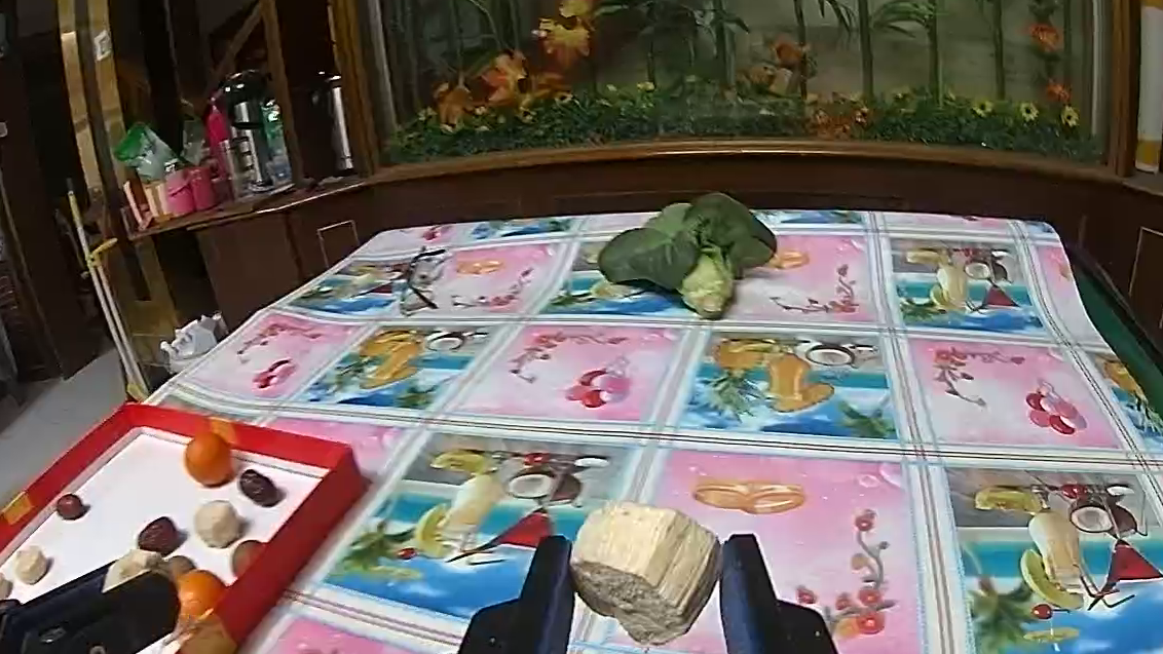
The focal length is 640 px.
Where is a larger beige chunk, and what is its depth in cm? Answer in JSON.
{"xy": [645, 568], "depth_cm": 10.1}
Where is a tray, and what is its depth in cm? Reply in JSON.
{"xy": [126, 481], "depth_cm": 31.6}
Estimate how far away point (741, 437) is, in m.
0.323
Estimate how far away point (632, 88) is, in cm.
123.1
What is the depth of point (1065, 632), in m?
0.193
